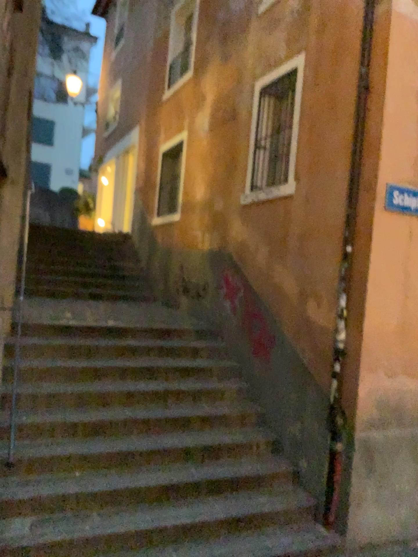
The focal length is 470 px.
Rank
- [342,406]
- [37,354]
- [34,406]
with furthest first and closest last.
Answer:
[37,354]
[34,406]
[342,406]

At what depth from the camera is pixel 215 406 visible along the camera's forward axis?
4.72 m

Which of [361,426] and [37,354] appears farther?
[37,354]

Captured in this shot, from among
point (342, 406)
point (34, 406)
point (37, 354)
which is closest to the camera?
point (342, 406)

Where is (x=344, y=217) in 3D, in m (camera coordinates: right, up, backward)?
(1.15, 0.47, -3.99)

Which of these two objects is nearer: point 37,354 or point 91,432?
point 91,432

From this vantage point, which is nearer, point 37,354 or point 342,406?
point 342,406

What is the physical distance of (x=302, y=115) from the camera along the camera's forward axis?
469 centimetres

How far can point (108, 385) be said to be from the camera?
14.7 feet

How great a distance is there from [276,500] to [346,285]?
1868 mm

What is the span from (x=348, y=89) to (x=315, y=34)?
84 centimetres

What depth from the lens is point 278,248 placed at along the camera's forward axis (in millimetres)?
4895

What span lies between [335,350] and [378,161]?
1.61 metres

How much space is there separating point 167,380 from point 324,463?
1713 millimetres

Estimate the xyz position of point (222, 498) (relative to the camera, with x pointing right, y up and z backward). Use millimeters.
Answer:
(111, -1810, -3762)

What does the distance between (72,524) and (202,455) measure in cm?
130

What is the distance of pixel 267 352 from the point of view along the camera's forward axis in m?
4.89

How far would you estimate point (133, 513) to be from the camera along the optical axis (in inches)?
134

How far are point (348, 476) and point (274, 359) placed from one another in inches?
52.1

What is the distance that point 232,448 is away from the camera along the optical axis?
432cm

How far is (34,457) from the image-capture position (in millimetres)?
3605

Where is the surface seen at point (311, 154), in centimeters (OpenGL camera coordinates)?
(99, 113, -451)

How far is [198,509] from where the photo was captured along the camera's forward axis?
3578 millimetres
